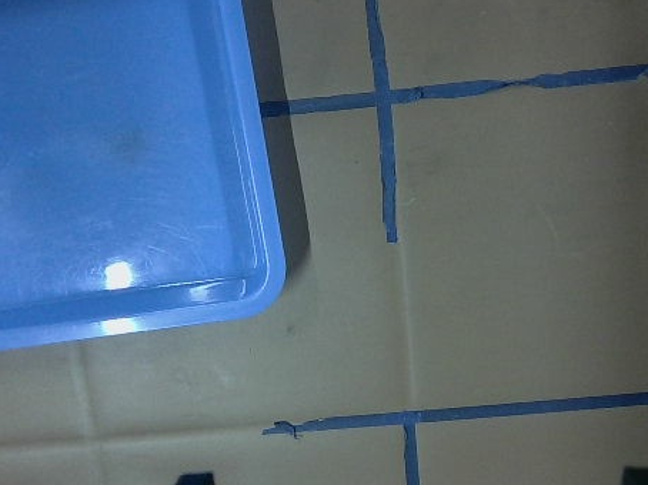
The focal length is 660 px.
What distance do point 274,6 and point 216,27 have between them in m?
0.042

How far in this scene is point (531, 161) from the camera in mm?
453

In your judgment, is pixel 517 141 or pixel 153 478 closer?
pixel 517 141

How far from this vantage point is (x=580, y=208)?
1.499 feet

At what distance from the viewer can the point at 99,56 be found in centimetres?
46.1

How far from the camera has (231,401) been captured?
0.509 metres

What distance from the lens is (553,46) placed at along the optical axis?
436 millimetres

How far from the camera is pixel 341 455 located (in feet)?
1.679

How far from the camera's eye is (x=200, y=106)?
0.463 metres

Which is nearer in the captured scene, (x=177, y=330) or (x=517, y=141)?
(x=517, y=141)

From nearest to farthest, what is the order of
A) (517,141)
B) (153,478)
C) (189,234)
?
(517,141), (189,234), (153,478)

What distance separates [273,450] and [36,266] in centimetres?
22.4

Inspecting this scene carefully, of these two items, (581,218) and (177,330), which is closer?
(581,218)

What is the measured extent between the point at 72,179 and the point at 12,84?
2.93 inches

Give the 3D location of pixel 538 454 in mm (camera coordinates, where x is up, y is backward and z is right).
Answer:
(-164, -498, 165)

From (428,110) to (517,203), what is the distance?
9.1 centimetres

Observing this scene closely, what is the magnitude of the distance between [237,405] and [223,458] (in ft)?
0.152

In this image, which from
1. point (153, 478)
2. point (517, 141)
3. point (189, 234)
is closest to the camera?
point (517, 141)

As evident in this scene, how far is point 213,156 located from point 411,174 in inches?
5.51

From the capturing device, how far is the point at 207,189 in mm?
475

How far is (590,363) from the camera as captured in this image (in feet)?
1.575

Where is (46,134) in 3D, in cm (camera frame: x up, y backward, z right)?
(7.5, -47.6, -19.4)

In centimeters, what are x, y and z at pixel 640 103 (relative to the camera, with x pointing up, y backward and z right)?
(9.6, -43.9, 21.7)
